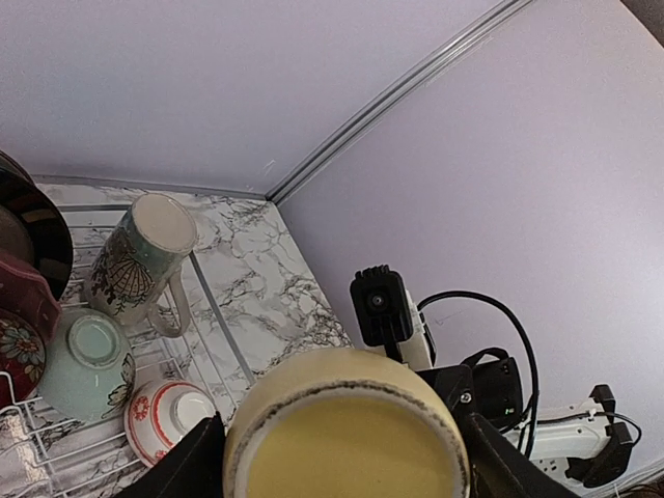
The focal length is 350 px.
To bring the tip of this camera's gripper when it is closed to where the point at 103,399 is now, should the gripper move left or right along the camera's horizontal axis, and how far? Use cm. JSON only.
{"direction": "left", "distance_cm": 21.7}

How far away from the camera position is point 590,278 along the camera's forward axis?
0.550 metres

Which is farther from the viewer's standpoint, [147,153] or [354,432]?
[147,153]

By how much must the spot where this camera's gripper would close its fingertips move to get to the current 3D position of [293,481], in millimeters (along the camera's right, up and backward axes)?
(-11, 4, 27)

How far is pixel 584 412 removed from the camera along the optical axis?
300 millimetres

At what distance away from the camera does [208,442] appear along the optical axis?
80mm

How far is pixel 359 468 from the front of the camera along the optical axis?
2.61 inches

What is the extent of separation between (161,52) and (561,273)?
0.743 metres

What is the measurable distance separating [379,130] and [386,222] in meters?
0.205

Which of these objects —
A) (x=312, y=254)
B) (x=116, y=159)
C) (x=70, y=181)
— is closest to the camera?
(x=70, y=181)

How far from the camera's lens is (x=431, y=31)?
1.856ft

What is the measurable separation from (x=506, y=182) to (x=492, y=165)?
0.044 m

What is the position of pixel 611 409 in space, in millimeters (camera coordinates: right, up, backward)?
(340, -191, -316)

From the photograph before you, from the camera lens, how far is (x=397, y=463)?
0.220 feet

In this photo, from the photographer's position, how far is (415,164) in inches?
27.60

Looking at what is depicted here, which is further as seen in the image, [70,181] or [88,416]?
[70,181]

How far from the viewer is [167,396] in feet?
0.977

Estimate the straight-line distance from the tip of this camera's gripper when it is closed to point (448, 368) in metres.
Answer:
0.133

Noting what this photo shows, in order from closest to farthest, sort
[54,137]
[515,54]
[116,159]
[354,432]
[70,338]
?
[354,432] < [70,338] < [54,137] < [116,159] < [515,54]

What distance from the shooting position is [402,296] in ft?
0.748

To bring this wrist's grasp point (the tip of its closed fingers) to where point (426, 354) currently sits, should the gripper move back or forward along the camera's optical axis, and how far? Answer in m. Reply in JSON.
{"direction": "forward", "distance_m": 0.144}

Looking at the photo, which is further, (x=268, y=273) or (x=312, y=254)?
(x=312, y=254)

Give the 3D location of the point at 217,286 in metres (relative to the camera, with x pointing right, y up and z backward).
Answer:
(-0.194, -0.049, -0.536)

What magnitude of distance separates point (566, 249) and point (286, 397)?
670 mm

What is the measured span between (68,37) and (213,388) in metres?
0.461

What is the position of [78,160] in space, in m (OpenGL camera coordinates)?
(-0.376, 0.138, -0.397)

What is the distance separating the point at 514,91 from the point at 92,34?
707mm
